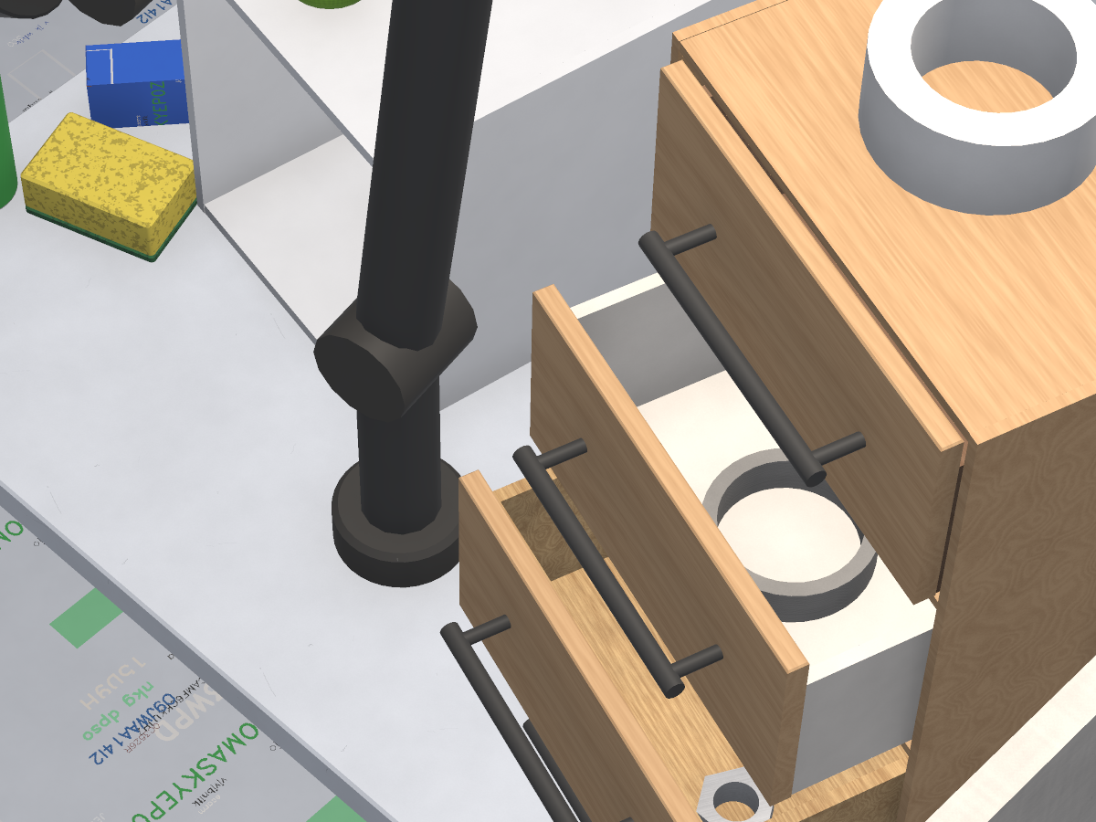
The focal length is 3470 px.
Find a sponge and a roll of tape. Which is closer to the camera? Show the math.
Sponge: pixel (110, 186), depth: about 224.2 cm
Roll of tape: pixel (974, 142), depth: about 155.1 cm
Compare the depths: 155.1 < 224.2
Answer: roll of tape
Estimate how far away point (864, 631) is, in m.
1.763
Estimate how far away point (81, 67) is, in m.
3.251
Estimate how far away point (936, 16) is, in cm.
161.0
